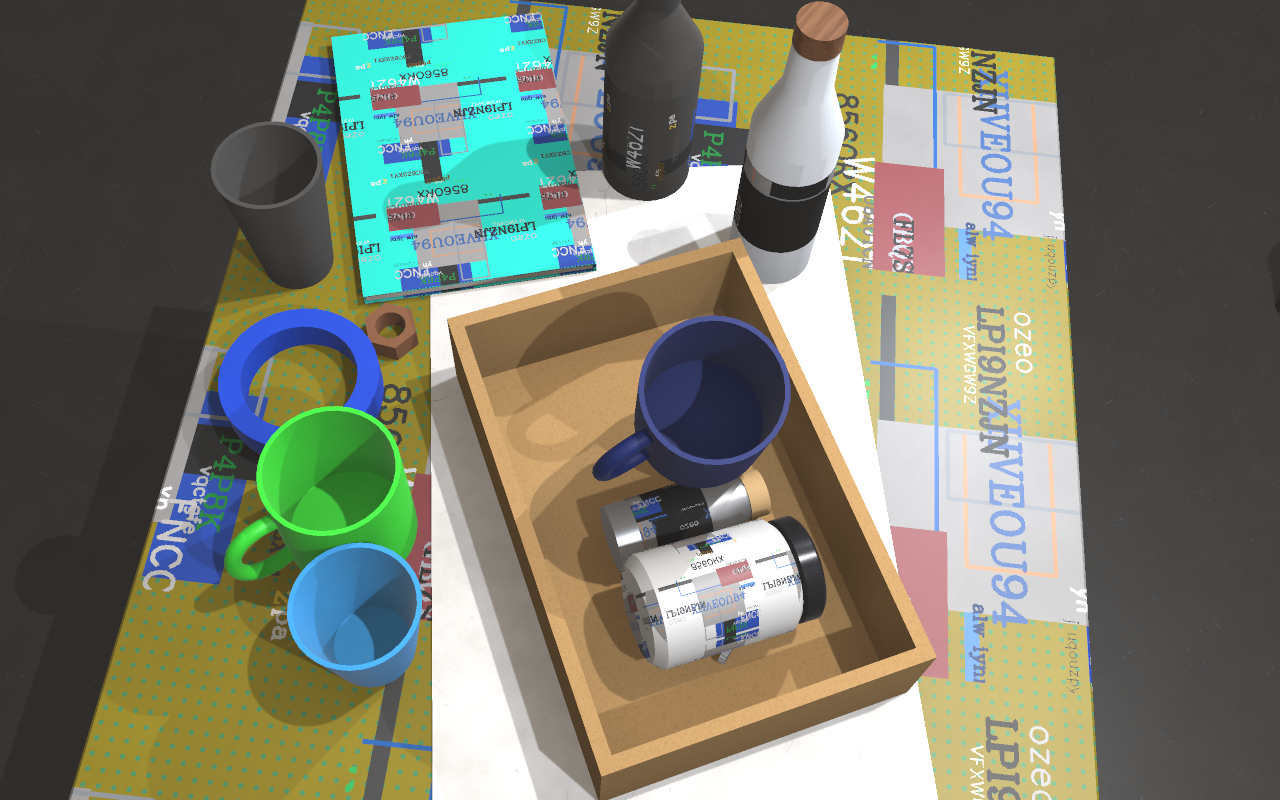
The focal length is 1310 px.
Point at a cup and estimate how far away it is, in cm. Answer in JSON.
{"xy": [274, 178], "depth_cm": 88.8}
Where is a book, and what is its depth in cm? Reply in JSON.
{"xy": [458, 158], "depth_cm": 96.4}
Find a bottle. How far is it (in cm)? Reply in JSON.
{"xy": [793, 150], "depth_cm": 80.8}
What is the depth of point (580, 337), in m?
0.887
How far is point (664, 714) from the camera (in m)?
0.788
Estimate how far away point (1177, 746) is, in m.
1.440
